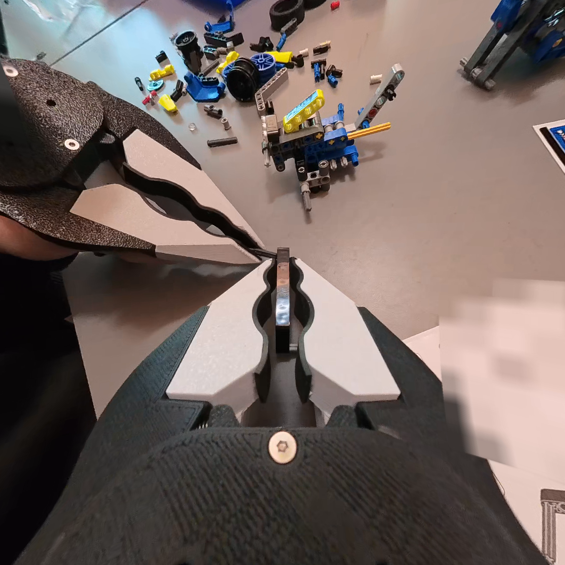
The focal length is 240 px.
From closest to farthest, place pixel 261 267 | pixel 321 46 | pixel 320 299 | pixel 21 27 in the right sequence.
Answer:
pixel 320 299, pixel 261 267, pixel 321 46, pixel 21 27

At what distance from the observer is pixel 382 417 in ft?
0.193

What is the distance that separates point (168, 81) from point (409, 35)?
0.955 ft

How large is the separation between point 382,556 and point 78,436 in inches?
8.74

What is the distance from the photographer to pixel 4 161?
10.6 centimetres

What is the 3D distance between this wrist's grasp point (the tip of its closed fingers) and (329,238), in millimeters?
45

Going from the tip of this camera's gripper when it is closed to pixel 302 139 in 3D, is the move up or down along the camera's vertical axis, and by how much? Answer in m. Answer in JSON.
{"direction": "up", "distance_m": 0.085}

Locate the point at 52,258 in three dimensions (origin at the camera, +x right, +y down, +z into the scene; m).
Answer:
(-0.153, -0.016, 0.157)

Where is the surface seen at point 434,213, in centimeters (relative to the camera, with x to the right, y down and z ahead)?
(10.5, -4.8, 16.3)

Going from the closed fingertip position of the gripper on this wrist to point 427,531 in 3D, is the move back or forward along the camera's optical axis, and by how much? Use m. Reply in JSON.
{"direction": "back", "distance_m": 0.113}

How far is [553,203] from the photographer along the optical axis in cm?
14.7

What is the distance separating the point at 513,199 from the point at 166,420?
0.220 metres

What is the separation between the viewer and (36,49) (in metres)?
0.497

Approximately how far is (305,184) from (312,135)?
1.24 inches

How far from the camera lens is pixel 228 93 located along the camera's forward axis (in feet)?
0.898

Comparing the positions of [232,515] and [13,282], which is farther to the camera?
[13,282]

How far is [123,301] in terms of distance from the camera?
19.7 centimetres

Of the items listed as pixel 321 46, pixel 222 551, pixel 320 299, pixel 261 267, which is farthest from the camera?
pixel 321 46

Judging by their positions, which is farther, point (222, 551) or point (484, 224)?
point (484, 224)

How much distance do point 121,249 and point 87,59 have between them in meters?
0.531

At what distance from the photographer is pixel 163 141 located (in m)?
0.143

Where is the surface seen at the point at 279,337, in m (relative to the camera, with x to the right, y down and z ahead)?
(-0.001, 0.030, 0.128)

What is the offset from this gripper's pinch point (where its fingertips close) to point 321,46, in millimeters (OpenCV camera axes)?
(42, -240, 103)

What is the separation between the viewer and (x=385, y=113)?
0.207 meters

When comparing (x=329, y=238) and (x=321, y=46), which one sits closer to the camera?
(x=329, y=238)

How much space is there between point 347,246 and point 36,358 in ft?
0.882

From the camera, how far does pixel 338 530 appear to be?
0.130ft
